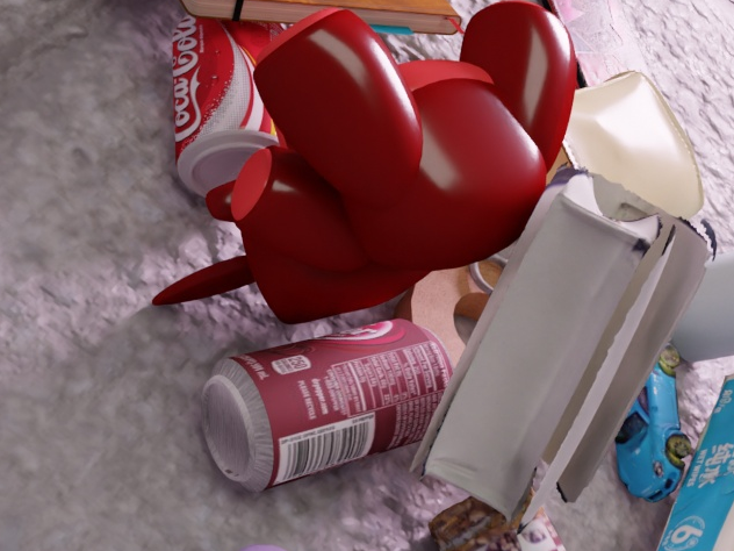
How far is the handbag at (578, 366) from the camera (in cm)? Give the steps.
Opposite edges: (642, 199), (482, 503)
True span: about 16.2 cm
Apparent span = sqrt((642 - 482)^2 + (503 - 199)^2) = 344 px
Focal length: about 1070 px
Distance = focal length * true span / apparent span = 1070 * 16.2 / 344 = 50.4 cm
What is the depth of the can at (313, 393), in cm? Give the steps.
Opposite edges: (204, 435), (452, 364)
True span: about 12.5 cm
Apparent span = sqrt((452 - 204)^2 + (435 - 364)^2) = 258 px
Distance = focal length * true span / apparent span = 1070 * 12.5 / 258 = 51.8 cm
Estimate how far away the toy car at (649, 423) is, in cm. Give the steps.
Opposite edges: (681, 359), (620, 477)
True span: about 7.7 cm
Apparent span = sqrt((681 - 620)^2 + (477 - 359)^2) = 133 px
Distance = focal length * true span / apparent span = 1070 * 7.7 / 133 = 61.9 cm
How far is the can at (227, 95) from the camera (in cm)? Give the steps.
Opposite edges: (212, 19), (205, 196)
True span: about 9.5 cm
Apparent span = sqrt((212 - 205)^2 + (196 - 19)^2) = 177 px
Distance = focal length * true span / apparent span = 1070 * 9.5 / 177 = 57.4 cm
